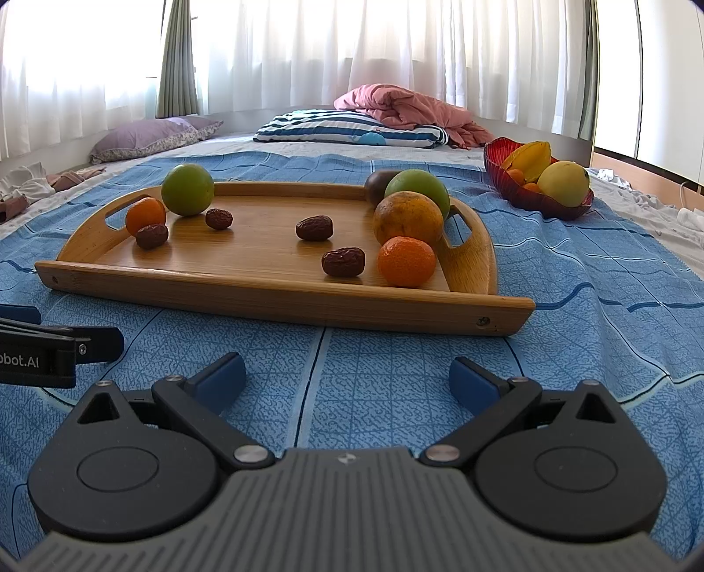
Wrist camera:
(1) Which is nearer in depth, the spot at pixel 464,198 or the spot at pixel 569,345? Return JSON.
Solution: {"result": "spot at pixel 569,345"}
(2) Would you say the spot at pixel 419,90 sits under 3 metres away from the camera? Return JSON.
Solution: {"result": true}
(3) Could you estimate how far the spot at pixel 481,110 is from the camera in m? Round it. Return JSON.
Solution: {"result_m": 1.4}
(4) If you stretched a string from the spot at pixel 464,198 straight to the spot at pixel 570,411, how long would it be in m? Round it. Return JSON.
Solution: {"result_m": 0.4}
